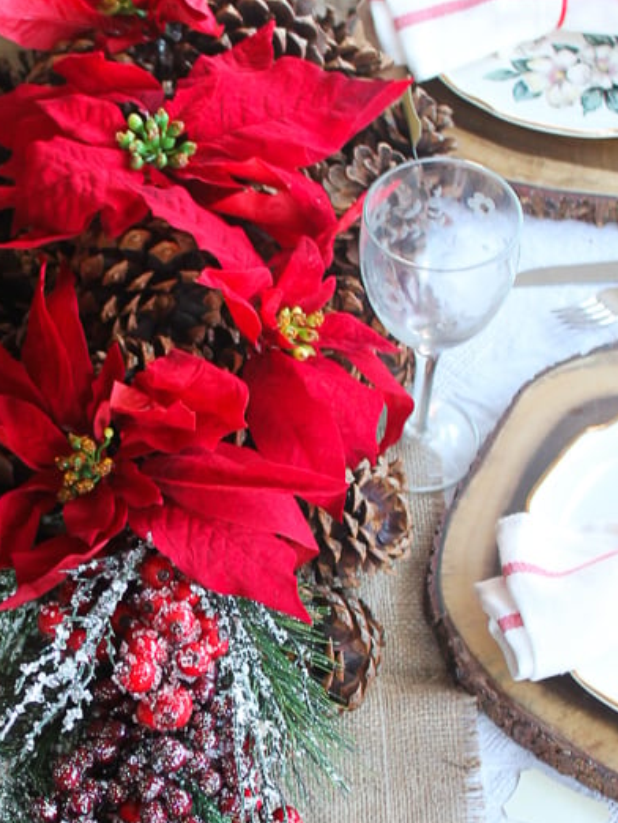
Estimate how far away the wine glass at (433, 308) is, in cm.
84.4
